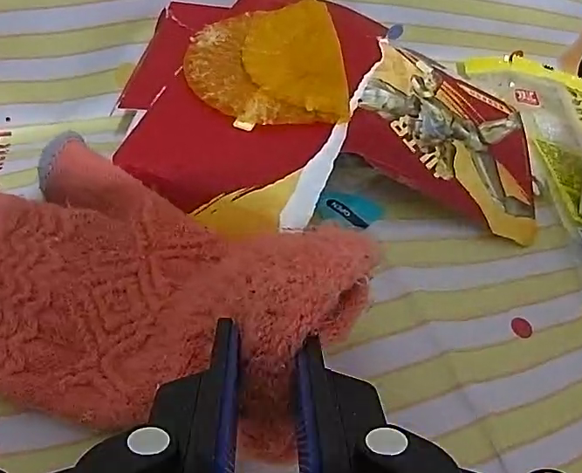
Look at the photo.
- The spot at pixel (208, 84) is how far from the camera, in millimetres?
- 213 mm
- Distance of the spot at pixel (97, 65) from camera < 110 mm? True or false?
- false
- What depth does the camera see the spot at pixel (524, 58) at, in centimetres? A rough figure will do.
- 38 cm
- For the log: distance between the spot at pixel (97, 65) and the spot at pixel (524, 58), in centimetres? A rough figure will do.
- 31 cm
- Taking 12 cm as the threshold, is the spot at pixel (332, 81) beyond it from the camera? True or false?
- true
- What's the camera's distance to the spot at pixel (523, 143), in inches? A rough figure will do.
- 10 in
